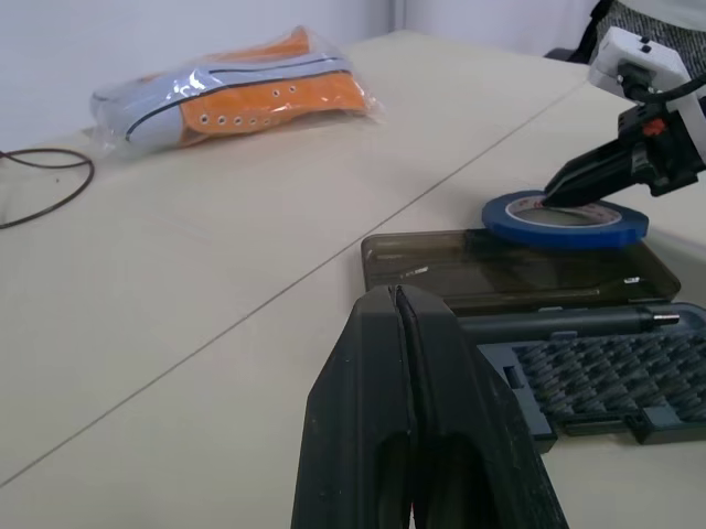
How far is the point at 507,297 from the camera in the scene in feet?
0.883

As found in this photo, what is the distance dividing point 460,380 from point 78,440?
0.218 metres

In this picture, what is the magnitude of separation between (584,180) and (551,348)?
0.139 meters

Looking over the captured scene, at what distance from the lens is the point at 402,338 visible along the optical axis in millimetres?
71

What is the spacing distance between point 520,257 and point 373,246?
10.1 centimetres

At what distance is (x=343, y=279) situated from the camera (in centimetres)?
29.5

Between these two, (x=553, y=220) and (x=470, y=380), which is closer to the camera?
(x=470, y=380)

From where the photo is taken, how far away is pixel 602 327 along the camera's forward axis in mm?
234

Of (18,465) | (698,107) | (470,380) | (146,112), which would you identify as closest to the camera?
(470,380)

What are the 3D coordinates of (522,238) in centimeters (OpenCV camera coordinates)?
(11.6, -2.0, 29.3)

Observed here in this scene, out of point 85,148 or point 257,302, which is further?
point 85,148

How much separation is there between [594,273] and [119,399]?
0.964 ft

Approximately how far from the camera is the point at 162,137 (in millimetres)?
412

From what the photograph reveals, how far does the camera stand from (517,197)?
13.31 inches

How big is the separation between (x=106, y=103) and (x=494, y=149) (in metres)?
0.384

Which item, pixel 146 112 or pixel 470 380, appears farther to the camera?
pixel 146 112

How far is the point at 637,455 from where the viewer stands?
0.199m

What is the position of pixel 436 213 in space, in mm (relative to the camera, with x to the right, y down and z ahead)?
(70, -45, 355)

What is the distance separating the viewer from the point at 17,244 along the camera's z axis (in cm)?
33.1

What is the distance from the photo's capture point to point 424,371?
64 mm

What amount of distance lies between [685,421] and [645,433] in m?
0.019

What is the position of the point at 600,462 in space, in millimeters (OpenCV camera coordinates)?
(115, 89, 197)

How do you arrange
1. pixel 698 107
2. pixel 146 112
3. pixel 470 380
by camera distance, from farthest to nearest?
pixel 146 112 → pixel 698 107 → pixel 470 380
